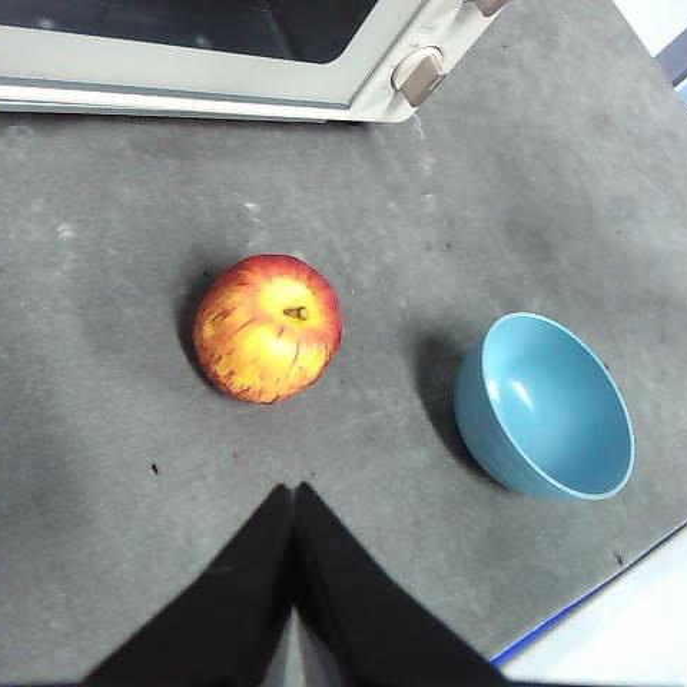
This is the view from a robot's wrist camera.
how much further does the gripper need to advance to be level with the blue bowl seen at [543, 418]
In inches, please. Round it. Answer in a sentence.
The gripper's remaining advance to be level with the blue bowl seen at [543, 418] is 12 inches.
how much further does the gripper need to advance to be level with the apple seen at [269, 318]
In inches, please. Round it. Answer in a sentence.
The gripper's remaining advance to be level with the apple seen at [269, 318] is 7 inches.
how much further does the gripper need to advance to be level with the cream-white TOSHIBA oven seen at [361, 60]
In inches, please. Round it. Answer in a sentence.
The gripper's remaining advance to be level with the cream-white TOSHIBA oven seen at [361, 60] is 14 inches.
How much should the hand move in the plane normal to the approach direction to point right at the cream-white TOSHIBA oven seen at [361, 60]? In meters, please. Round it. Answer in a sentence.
Aligning the claw with the cream-white TOSHIBA oven seen at [361, 60] in the end effector's frame takes 0.04 meters right and 0.10 meters up.
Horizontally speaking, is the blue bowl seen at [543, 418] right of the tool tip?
yes
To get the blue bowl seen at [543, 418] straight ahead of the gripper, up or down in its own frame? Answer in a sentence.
In the tool frame, pointing straight at the blue bowl seen at [543, 418] requires the gripper to move down.
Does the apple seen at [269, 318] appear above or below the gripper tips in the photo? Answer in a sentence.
In the photo, the apple seen at [269, 318] is above the gripper tips.
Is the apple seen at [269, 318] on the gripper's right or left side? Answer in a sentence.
The apple seen at [269, 318] is positioned to the gripper's left.
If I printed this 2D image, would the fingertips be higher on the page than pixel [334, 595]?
Yes.
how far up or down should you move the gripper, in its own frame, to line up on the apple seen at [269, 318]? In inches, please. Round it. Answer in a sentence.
For the arm to point straight at the apple seen at [269, 318], its up/down shift in the end effector's frame is 1 inch down.
